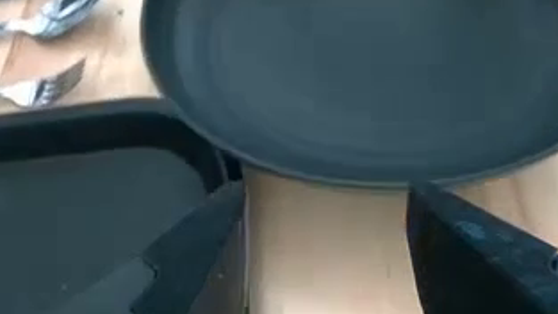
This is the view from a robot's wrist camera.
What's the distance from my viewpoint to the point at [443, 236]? 3.5 in.
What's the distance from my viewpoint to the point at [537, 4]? 12.7 in.
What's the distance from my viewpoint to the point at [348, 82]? 12.7 in.
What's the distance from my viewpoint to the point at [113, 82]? 14.2 in.
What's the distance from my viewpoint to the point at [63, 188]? 12.6 in.
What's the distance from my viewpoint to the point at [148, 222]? 12.0 in.
